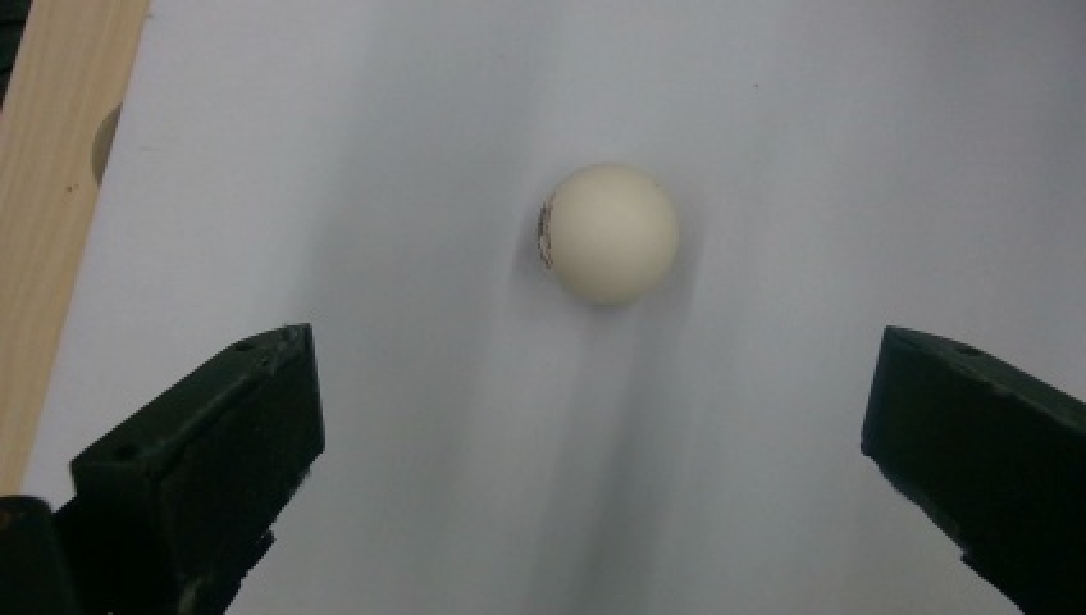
To drag the wooden strip at [80, 37] across to the white ball at [608, 224], does it go up or down in the image?
Answer: down
To place the white ball at [608, 224] at the wooden strip at [80, 37], which direction across the image would it travel, left or right?
Answer: left
The white ball at [608, 224] is the target. Does the wooden strip at [80, 37] need to go farther from the camera or closer to it to reach it? Answer with one word.
Answer: closer
width of the white ball at [608, 224] less than 2 cm? (yes/no)
Answer: no
